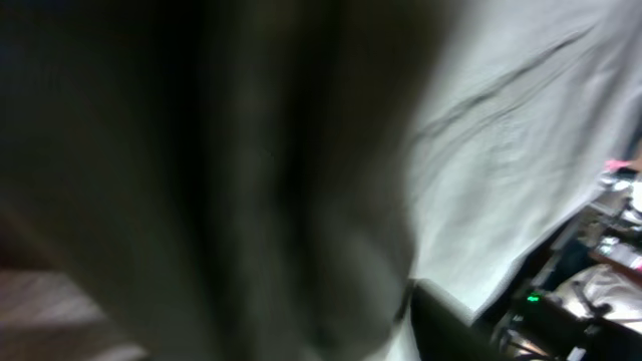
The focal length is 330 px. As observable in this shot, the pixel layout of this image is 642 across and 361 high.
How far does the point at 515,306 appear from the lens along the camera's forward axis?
468 mm

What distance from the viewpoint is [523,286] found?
0.472m

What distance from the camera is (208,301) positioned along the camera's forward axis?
77 mm

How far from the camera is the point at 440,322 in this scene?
0.074 meters

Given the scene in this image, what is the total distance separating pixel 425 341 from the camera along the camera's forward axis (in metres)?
0.084

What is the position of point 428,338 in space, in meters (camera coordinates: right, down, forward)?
(0.027, 0.040, 0.083)

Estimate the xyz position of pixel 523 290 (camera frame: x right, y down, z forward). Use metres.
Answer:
(0.289, 0.158, 0.468)

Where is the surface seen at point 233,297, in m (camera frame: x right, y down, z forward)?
(-0.025, 0.032, 0.089)

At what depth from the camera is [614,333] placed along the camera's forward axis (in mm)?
393

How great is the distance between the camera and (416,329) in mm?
90

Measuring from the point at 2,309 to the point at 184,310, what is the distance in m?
0.035

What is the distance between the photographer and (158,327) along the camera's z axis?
8.0 centimetres

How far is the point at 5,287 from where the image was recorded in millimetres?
54
